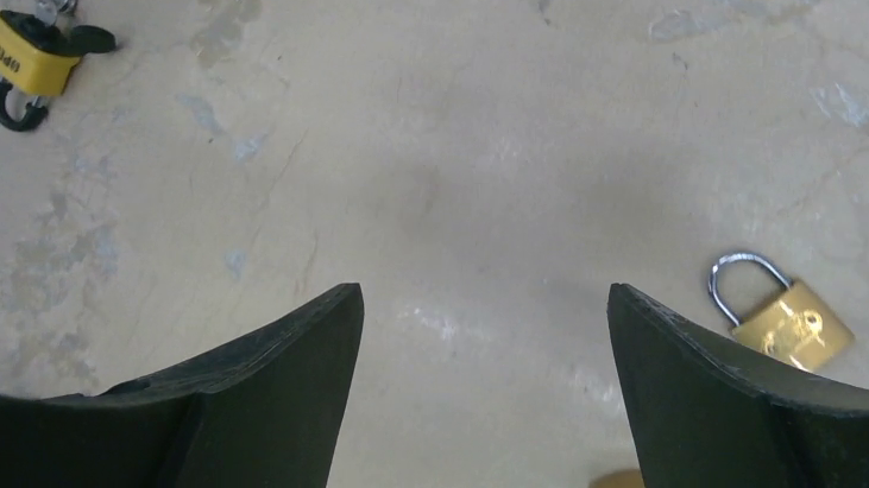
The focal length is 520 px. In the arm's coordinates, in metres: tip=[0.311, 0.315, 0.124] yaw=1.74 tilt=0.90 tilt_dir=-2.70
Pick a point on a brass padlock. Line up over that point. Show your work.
Brass padlock: pixel (797, 333)
Going straight down, the gripper lands at: (555, 271)
Gap right in the picture ≈ 0.103 m
Gap up in the picture ≈ -0.022 m
Picture right, in the arm's axes = (cos(yaw), sin(yaw)) = (cos(1.74), sin(1.74)) = (-0.168, 0.986)
Picture up, in the arm's axes = (-sin(yaw), cos(yaw)) = (-0.986, -0.168)
Move = gap right · picture right + gap up · picture up = 0.103 · (-0.168, 0.986) + (-0.022) · (-0.986, -0.168) = (0.004, 0.105) m
New position = tip + move = (0.311, 0.315) + (0.004, 0.105) = (0.315, 0.420) m
Length of the move = √(0.004² + 0.105²) = 0.105 m
Already lined up (within 0.02 m)? 0.105 ≥ 0.02, so no
